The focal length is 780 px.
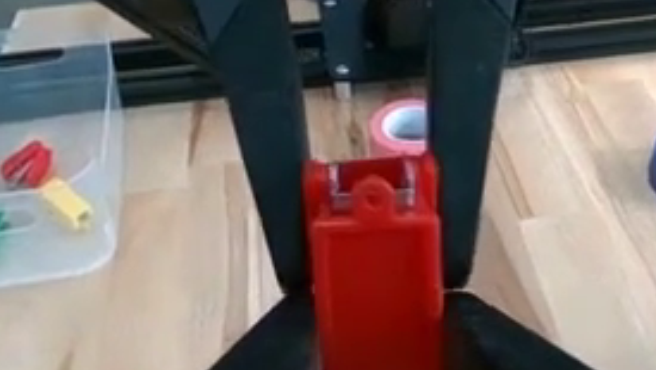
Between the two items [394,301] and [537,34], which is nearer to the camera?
[394,301]

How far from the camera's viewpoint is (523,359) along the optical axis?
8.3cm

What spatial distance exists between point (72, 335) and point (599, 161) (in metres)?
0.37

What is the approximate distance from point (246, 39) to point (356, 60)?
1.696ft

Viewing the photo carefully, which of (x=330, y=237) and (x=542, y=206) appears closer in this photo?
(x=330, y=237)

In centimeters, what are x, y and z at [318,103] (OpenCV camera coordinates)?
(-0.8, -6.4, 61.9)

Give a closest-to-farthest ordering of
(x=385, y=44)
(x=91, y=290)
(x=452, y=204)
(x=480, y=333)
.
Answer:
(x=480, y=333)
(x=452, y=204)
(x=91, y=290)
(x=385, y=44)

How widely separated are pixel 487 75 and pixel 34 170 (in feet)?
1.67

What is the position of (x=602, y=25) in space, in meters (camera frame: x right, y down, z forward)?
(0.232, -0.135, 0.661)

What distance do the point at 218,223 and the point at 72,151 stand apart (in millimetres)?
149

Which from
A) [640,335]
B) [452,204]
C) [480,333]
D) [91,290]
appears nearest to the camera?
[480,333]

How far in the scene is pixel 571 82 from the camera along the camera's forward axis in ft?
2.03

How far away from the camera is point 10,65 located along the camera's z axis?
601 millimetres

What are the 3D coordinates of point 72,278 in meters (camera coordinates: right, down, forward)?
(-0.164, 0.060, 0.496)

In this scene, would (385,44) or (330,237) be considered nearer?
(330,237)

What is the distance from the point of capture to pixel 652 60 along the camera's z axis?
63.4cm

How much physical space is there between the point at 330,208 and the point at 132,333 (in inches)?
15.07

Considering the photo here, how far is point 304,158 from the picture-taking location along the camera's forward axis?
111mm

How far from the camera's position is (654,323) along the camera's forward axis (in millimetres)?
441

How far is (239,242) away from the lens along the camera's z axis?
1.674ft

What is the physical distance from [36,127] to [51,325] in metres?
0.21

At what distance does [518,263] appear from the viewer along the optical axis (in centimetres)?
48.0

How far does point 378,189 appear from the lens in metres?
0.10
